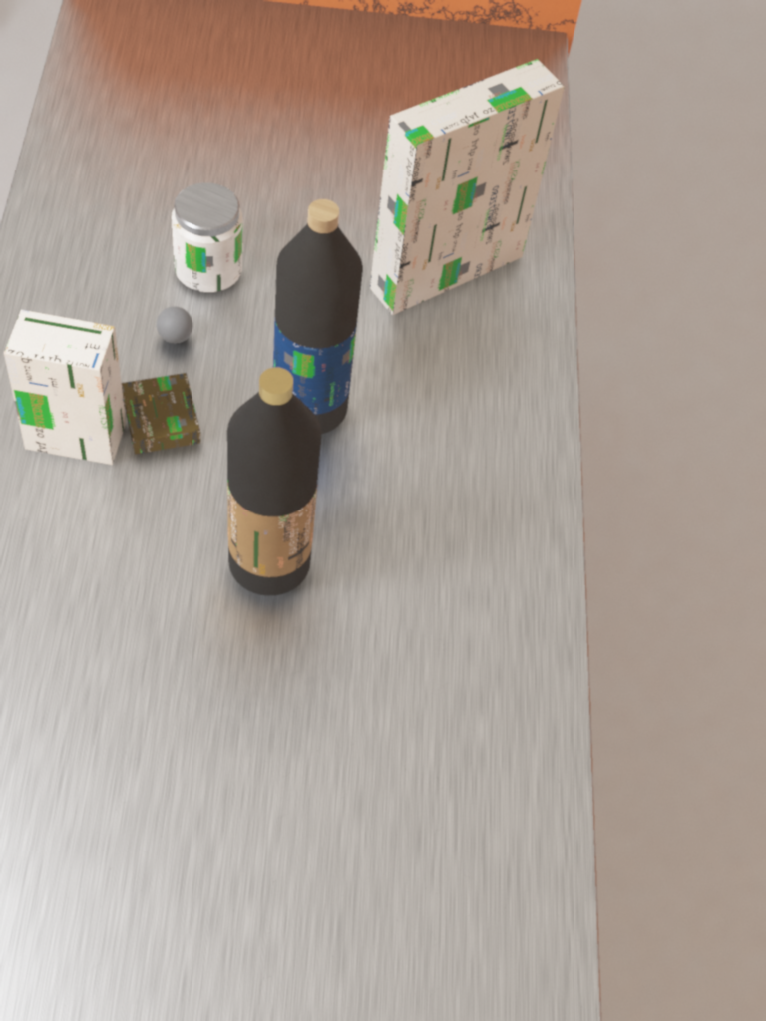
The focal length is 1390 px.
Judge whether the jar at column 207, row 237 lies more than 2 m away from the camera. Reply YES or NO.
NO
Say whether pixel column 294, row 426 is located less than 2 m from the camera that shot this. Reply YES or NO.
YES
Roughly how far is the jar at column 207, row 237 from pixel column 635, row 505 in the actual scene? Use m.
1.10
Give me the depth of the box at column 161, row 413. Use m.
1.55
